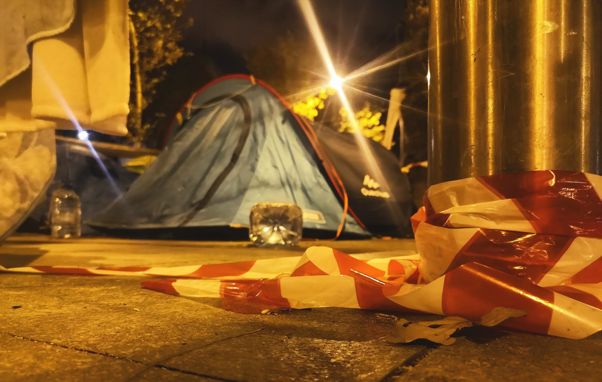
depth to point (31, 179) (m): 0.798
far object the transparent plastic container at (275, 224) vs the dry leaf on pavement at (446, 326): transparent plastic container
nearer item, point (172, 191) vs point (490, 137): point (490, 137)
